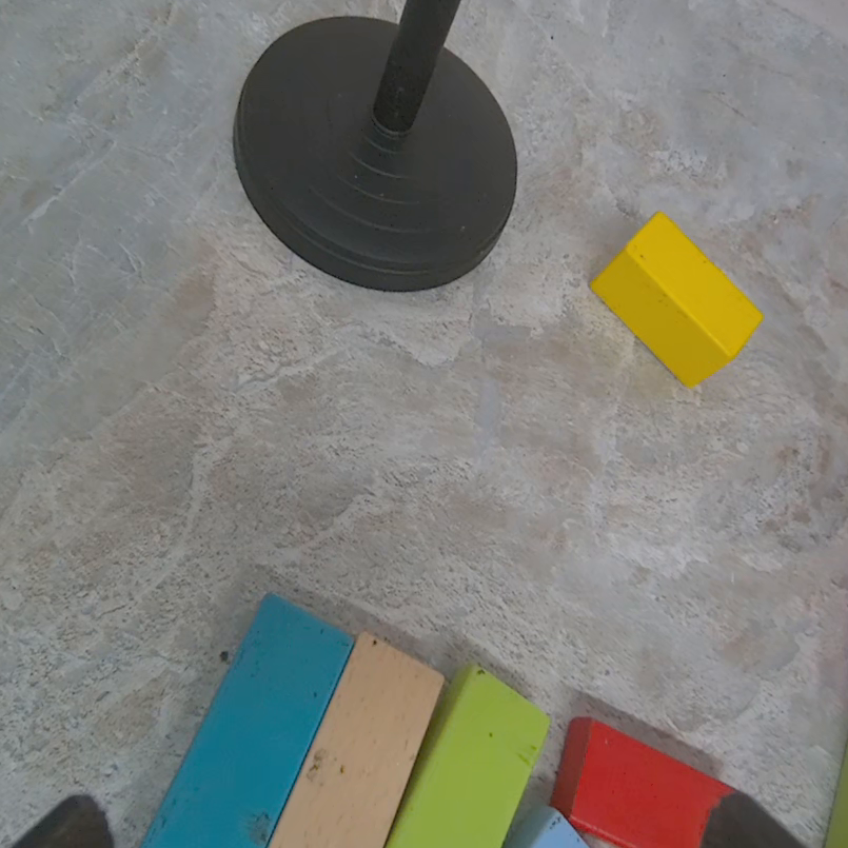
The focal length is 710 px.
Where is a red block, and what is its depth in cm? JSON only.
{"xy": [631, 796], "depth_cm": 20.9}
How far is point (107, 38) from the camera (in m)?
0.261
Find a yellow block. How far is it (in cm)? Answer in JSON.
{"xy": [666, 288], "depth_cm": 26.3}
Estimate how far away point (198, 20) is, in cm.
27.6
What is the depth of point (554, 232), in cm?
29.1
